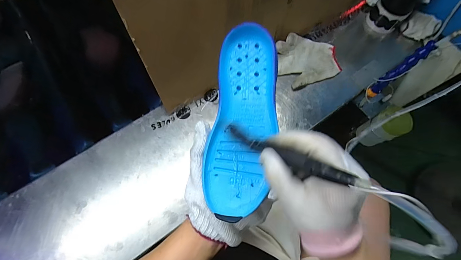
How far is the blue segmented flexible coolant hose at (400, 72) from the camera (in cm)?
49.8
